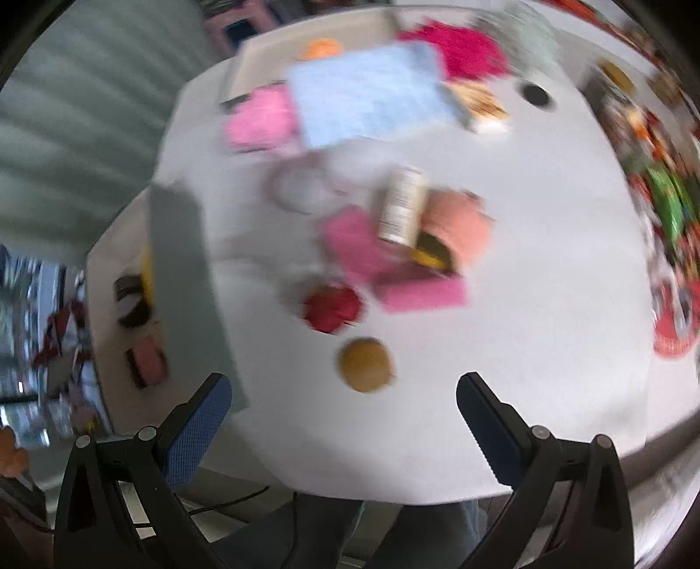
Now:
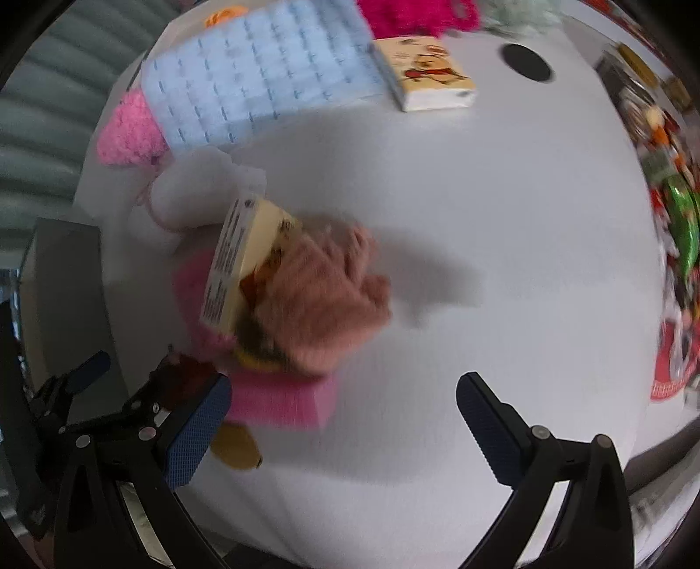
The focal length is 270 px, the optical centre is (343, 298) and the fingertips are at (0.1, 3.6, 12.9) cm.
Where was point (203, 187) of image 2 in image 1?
[373, 160]
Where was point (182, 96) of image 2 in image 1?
[318, 102]
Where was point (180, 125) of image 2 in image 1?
[317, 122]
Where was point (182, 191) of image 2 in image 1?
[355, 162]
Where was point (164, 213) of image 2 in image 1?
[335, 175]
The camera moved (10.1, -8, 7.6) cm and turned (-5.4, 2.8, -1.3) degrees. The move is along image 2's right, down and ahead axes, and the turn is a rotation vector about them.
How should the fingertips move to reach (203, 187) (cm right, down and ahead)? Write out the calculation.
In image 1: (373, 160)
Lens distortion: too large to triangulate
Depth by eye ≈ 13.2 cm
Right of the camera ≈ -8.2 cm
Down from the camera ≈ -6.5 cm
From the fingertips = (right, down, depth) - fingertips = (-8.2, -6.5, 13.2) - (0.1, 3.6, 12.9) = (-8.3, -10.1, 0.3) cm
Is that point where the fingertips would close? no
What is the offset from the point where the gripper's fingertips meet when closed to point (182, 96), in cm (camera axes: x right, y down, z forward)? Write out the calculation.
In image 1: (318, 102)
Lens distortion: too large to triangulate
Depth by eye ≈ 14.4 cm
Right of the camera ≈ -13.3 cm
Down from the camera ≈ -16.7 cm
From the fingertips = (right, down, depth) - fingertips = (-13.3, -16.7, 14.4) - (0.1, 3.6, 12.9) = (-13.4, -20.3, 1.5) cm
Is that point where the fingertips would close? no
